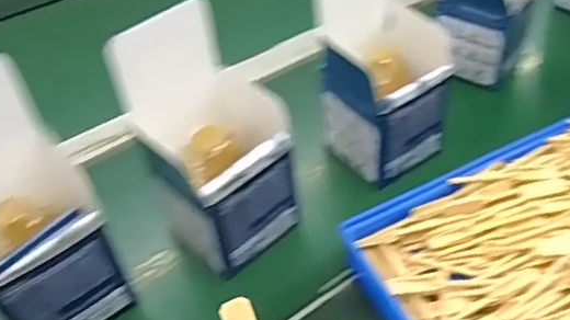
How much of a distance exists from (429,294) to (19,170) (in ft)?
0.951

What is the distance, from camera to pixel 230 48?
1.026 metres

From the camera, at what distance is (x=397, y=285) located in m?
0.426

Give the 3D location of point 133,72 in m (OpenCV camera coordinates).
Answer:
(-0.100, -0.059, 0.430)

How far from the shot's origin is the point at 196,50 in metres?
0.462

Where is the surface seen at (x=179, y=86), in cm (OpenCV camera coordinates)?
(-7.5, -5.4, 46.0)

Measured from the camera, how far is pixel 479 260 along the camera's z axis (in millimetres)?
445

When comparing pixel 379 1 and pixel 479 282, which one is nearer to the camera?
pixel 479 282

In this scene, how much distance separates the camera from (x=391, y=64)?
1.719 feet

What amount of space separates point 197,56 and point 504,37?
0.301 metres

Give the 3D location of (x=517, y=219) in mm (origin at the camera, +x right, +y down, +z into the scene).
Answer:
(179, 46, 455)

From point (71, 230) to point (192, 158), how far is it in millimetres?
96

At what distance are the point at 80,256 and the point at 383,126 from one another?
240mm

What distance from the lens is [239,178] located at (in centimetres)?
43.4

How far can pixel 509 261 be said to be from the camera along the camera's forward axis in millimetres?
438

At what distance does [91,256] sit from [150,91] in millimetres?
120

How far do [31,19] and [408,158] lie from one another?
0.632 metres

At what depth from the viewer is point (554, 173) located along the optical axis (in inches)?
18.84

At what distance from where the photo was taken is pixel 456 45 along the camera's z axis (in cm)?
61.7
